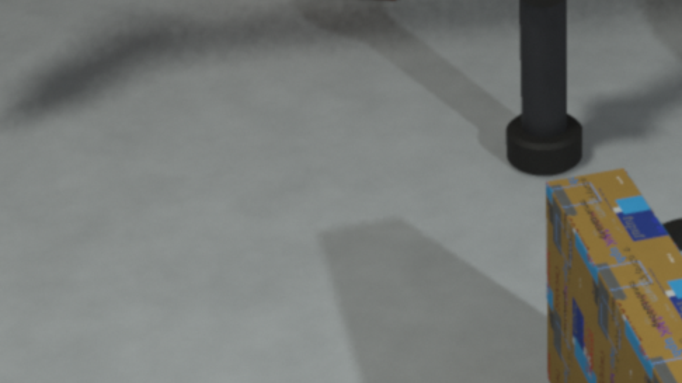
The box seen at [656, 361] is at a depth of 78.3 cm.
The distance from the camera to the surface at [533, 298] is 112.5 cm.
In this photo, of the surface at [570, 63] and the surface at [584, 352], the more distant one is the surface at [570, 63].
The distance from the camera to the surface at [562, 125] is 126.1 cm.
